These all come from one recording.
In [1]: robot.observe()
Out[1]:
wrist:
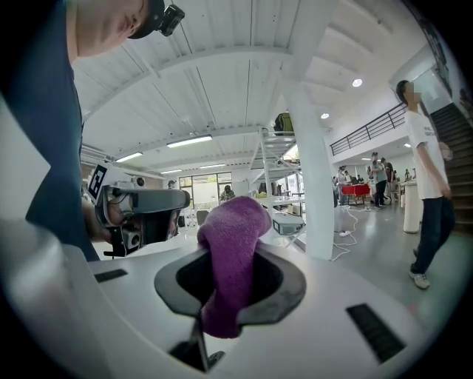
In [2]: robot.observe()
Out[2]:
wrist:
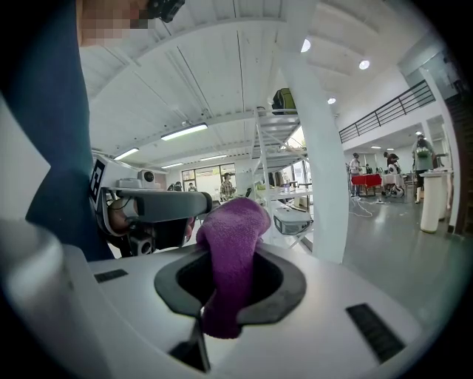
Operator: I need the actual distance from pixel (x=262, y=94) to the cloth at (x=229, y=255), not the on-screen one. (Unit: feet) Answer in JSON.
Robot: {"value_ft": 8.4}
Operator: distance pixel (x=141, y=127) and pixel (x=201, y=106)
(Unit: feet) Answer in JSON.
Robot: {"value_ft": 5.3}
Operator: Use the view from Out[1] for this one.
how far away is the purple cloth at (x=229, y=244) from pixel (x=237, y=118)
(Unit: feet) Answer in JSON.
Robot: {"value_ft": 9.1}
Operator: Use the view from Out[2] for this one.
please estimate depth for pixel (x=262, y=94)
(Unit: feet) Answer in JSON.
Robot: {"value_ft": 5.9}
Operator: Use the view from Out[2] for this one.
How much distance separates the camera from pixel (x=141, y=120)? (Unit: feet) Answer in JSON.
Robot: {"value_ft": 6.0}
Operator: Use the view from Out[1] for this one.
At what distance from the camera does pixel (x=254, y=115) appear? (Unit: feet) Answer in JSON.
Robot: {"value_ft": 7.4}
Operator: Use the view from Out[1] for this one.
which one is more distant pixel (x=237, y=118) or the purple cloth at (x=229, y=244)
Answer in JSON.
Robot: {"value": "pixel (x=237, y=118)"}
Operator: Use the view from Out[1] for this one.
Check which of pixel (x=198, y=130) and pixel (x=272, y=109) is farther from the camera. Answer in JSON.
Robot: {"value": "pixel (x=198, y=130)"}
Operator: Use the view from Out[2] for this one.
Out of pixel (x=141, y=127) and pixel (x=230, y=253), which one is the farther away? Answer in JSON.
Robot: {"value": "pixel (x=141, y=127)"}
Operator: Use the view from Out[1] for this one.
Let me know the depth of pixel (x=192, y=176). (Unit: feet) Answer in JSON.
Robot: {"value_ft": 17.5}
